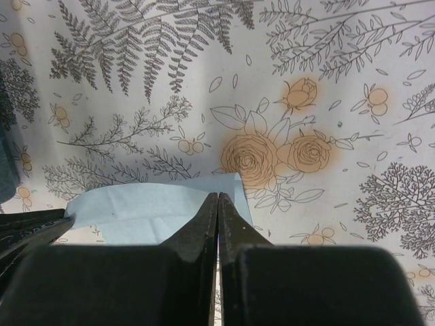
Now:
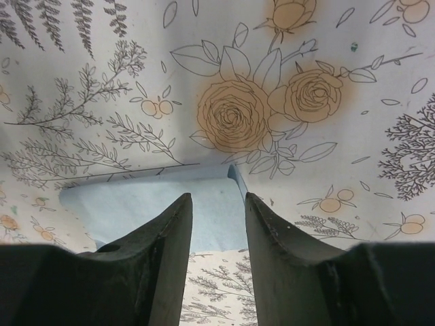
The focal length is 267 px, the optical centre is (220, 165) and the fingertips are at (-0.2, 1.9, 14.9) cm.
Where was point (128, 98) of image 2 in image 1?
[169, 136]
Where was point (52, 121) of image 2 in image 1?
[100, 146]
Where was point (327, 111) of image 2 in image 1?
[318, 165]
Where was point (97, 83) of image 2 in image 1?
[147, 122]
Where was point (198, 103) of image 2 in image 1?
[223, 147]
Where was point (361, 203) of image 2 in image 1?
[340, 241]
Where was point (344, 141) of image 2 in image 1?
[329, 189]
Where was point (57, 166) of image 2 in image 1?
[91, 183]
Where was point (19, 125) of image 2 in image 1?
[69, 145]
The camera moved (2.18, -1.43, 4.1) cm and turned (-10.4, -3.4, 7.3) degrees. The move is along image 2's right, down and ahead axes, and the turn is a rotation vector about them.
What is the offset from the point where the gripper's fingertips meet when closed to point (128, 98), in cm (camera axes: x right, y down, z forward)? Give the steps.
Match in image 1: (169, 136)
Lens distortion: small
Without the rotation = (169, 136) rotated by (10.4, 3.4, -7.3) degrees = (177, 92)
Disparity in x = 177 - 128 = 49 px
Pixels from centre = 177 - 220 = -43 px
Depth = (focal length * move right - pixels from centre * move ahead) / disparity = (267 * 2.18 - (-43) * 4.1) / 49 = (582.06 - (-176.3)) / 49 = 758.36 / 49 = 15.5 cm
Right of the camera = (x - centre x) * depth / focal length = (128 - 220) * 15.5 / 267 = -5.3 cm
Down from the camera = (y - centre y) * depth / focal length = (98 - 165) * 15.5 / 267 = -3.9 cm
From the fingertips = (right, down, depth) - fingertips = (-5.3, -3.9, 15.5) - (-0.2, 1.9, 14.9) = (-5.1, -5.8, 0.6) cm
Would closing now pinch that exact spot? no
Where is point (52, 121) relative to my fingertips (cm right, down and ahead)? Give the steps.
Match in image 1: (100, 146)
Lens distortion: small
Without the rotation = (100, 146) rotated by (10.4, 3.4, -7.3) degrees = (111, 112)
Disparity in x = 111 - 52 = 59 px
Pixels from centre = 111 - 220 = -109 px
Depth = (focal length * move right - pixels from centre * move ahead) / disparity = (267 * 2.18 - (-109) * 4.1) / 59 = (582.06 - (-446.9)) / 59 = 1028.96 / 59 = 17.4 cm
Right of the camera = (x - centre x) * depth / focal length = (52 - 220) * 17.4 / 267 = -10.9 cm
Down from the camera = (y - centre y) * depth / focal length = (121 - 165) * 17.4 / 267 = -2.9 cm
From the fingertips = (right, down, depth) - fingertips = (-10.9, -2.9, 17.4) - (-0.2, 1.9, 14.9) = (-10.7, -4.8, 2.5) cm
Would closing now pinch that exact spot? no
